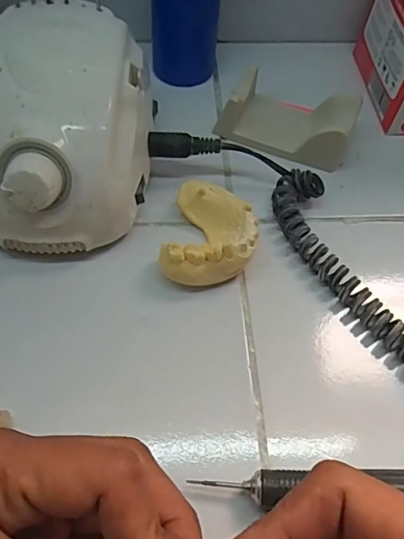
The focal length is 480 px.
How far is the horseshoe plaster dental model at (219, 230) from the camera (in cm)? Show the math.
Opposite edges: (222, 187), (189, 286)
Physical size: about 6.3 cm
Apparent size = sqrt((222 - 189)^2 + (286 - 187)^2) = 104 px
Distance from the camera = focal length * physical size / apparent size = 480 * 6.3 / 104 = 29.1 cm
